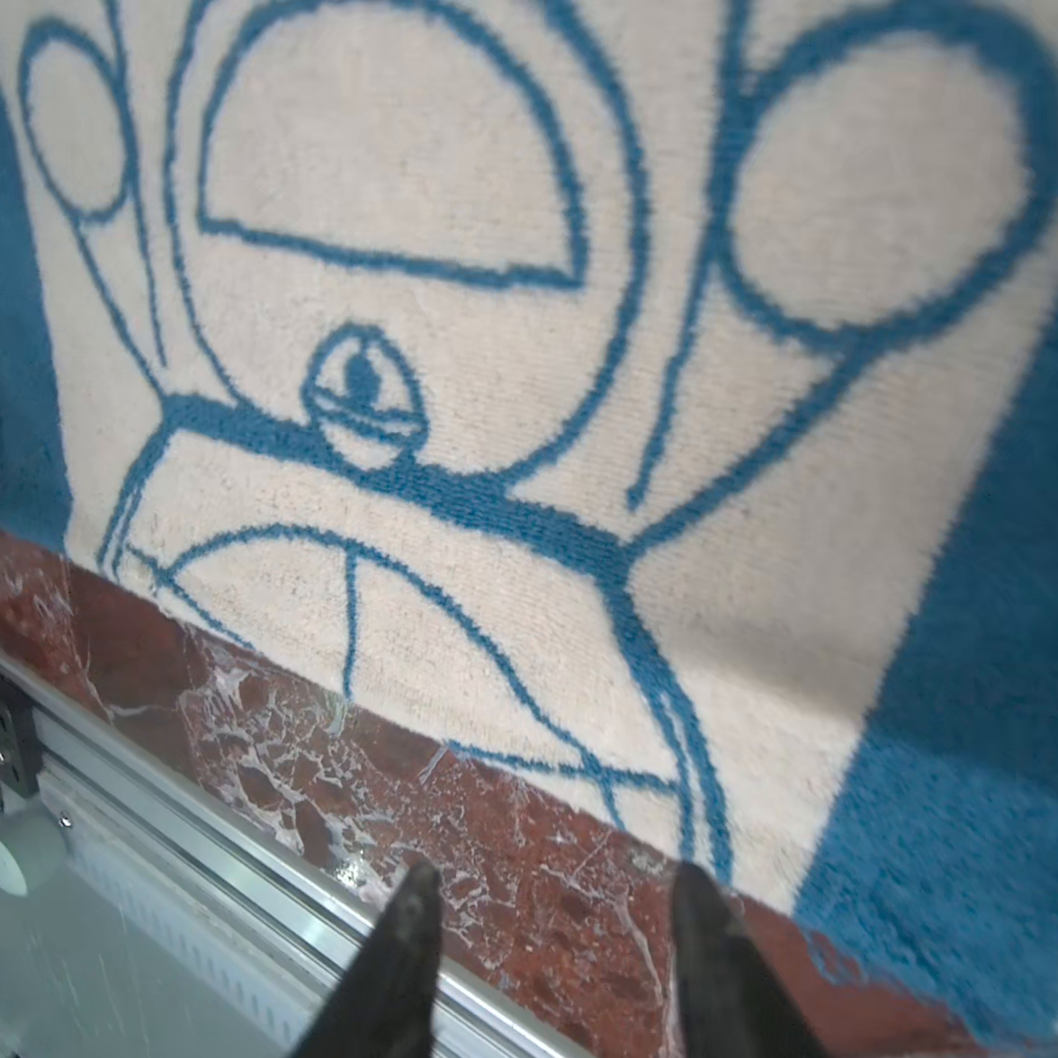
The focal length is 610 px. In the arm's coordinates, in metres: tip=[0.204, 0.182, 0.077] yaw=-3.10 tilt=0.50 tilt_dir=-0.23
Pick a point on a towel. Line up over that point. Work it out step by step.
Towel: pixel (784, 407)
Going straight down, the gripper lands at: (645, 716)
Gap right in the picture ≈ 0.022 m
Gap up in the picture ≈ 0.065 m
Picture right, in the arm's axes = (cos(yaw), sin(yaw)) = (cos(-3.10), sin(-3.10)) = (-0.999, -0.042)
Picture up, in the arm's axes = (-sin(yaw), cos(yaw)) = (0.042, -0.999)
Move = gap right × picture right + gap up × picture up = 0.022 × (-0.999, -0.042) + 0.065 × (0.042, -0.999) = (-0.019, -0.066) m
Target = tip + move = (0.204, 0.182) + (-0.019, -0.066) = (0.185, 0.116) m
Length of the move = √((-0.019)² + (-0.066)²) = 0.069 m
Lined up before the move (within 0.02 m)? 0.069 ≥ 0.02, so no
